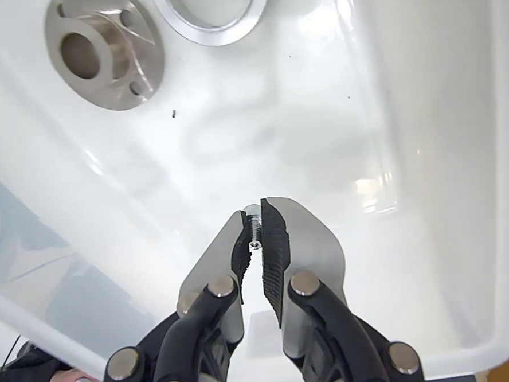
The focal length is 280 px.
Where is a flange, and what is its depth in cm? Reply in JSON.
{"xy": [102, 44], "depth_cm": 11.1}
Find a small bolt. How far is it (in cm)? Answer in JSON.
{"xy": [254, 229], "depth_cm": 12.5}
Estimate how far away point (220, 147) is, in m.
0.163
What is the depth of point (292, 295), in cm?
8.5
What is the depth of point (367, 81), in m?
0.132
